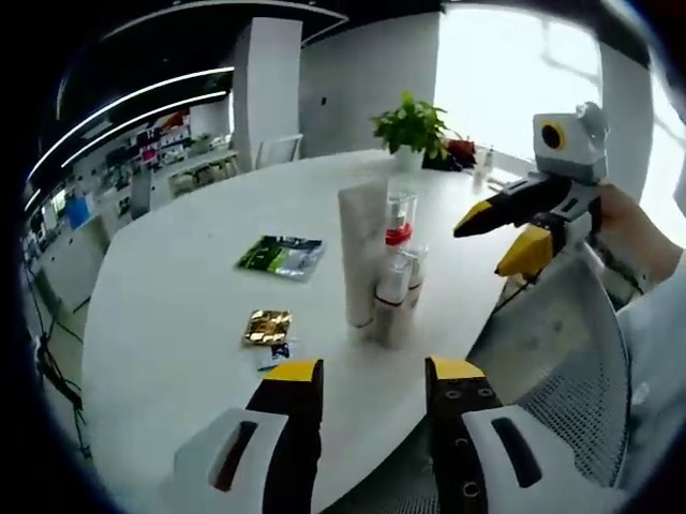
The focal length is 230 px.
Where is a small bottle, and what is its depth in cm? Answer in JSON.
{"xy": [391, 316], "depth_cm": 22.4}
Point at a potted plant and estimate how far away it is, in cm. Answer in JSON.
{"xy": [411, 129], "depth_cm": 84.3}
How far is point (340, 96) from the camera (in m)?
2.291
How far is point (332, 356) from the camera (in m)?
0.250
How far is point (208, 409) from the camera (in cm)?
16.9
